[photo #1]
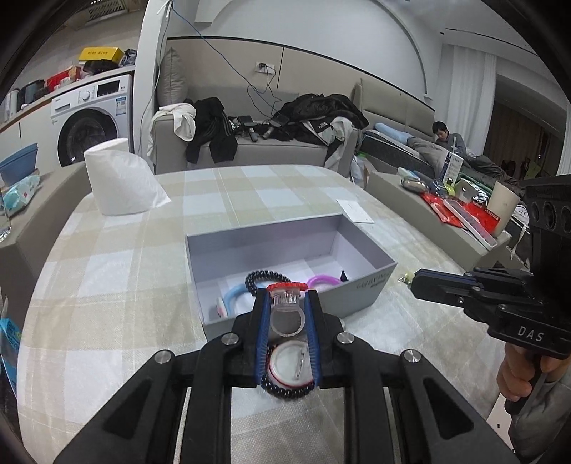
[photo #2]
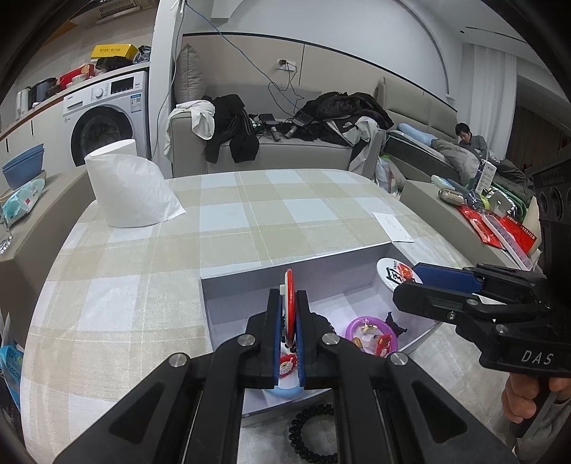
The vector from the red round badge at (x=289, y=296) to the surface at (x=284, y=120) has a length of 142 cm.
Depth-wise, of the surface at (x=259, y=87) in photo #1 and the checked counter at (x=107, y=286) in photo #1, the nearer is the checked counter at (x=107, y=286) in photo #1.
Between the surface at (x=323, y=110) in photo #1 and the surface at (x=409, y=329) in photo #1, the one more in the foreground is the surface at (x=409, y=329) in photo #1.
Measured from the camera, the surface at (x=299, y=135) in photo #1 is 134 cm away.
